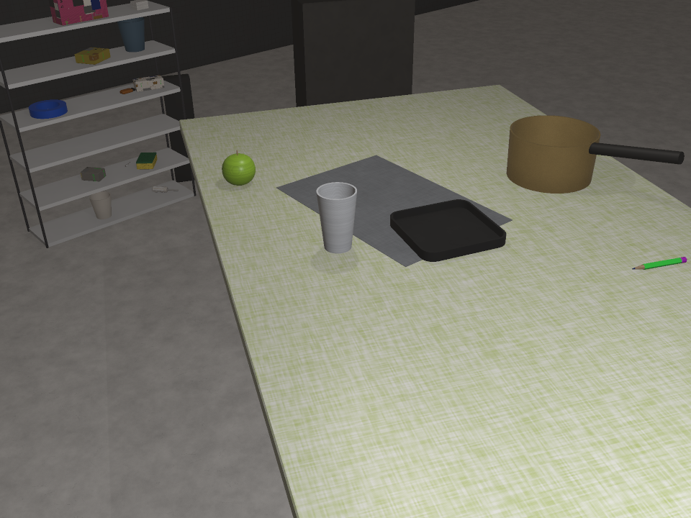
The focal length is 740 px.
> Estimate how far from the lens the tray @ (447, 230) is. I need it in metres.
1.28 m
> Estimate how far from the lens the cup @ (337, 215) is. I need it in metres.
1.18 m
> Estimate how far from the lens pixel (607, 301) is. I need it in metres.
1.09 m
